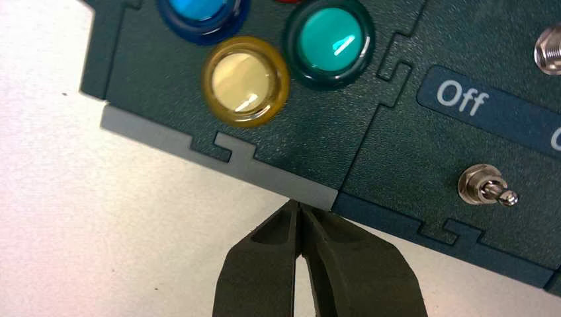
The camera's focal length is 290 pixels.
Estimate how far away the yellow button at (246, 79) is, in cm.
10.5
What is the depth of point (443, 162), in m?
0.115
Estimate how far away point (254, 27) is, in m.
0.105
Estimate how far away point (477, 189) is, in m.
0.110
